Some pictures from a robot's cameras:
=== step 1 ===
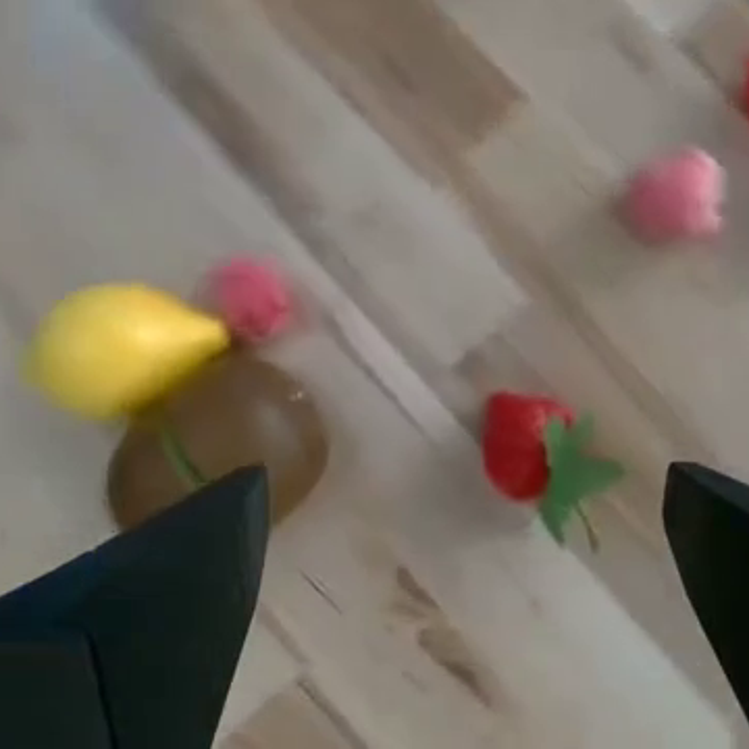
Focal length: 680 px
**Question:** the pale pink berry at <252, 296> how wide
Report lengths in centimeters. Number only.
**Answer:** 2.3

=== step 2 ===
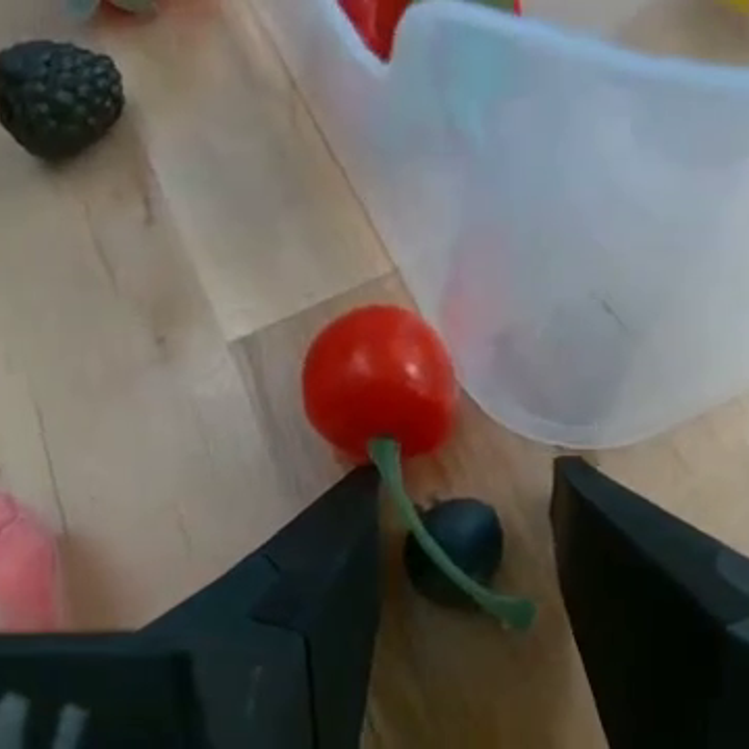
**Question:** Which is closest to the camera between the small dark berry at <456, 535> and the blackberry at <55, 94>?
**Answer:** small dark berry

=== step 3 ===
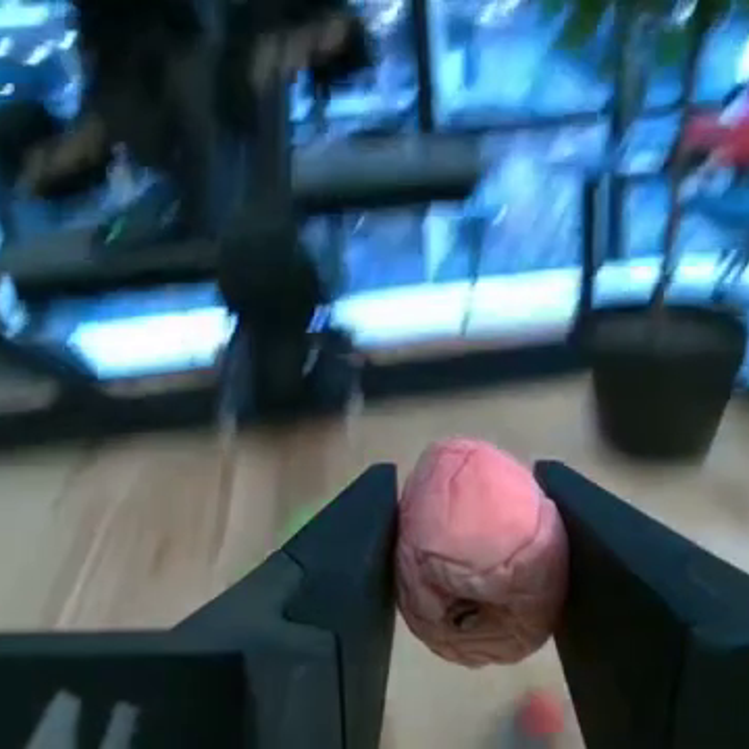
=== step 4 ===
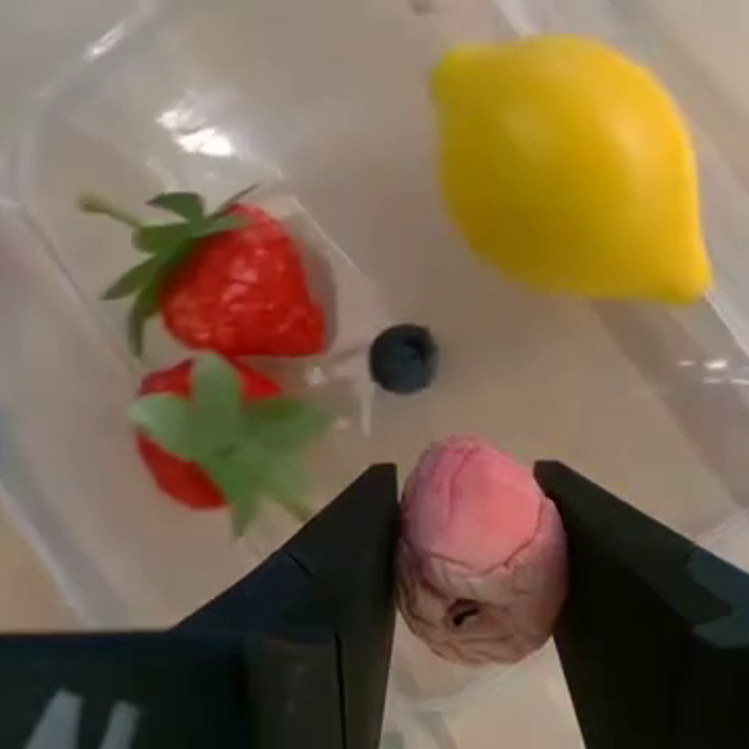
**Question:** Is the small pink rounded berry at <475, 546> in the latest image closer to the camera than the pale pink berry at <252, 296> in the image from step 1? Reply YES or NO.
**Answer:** YES

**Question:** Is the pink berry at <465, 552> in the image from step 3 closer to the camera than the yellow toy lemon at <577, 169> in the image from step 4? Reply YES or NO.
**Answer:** YES

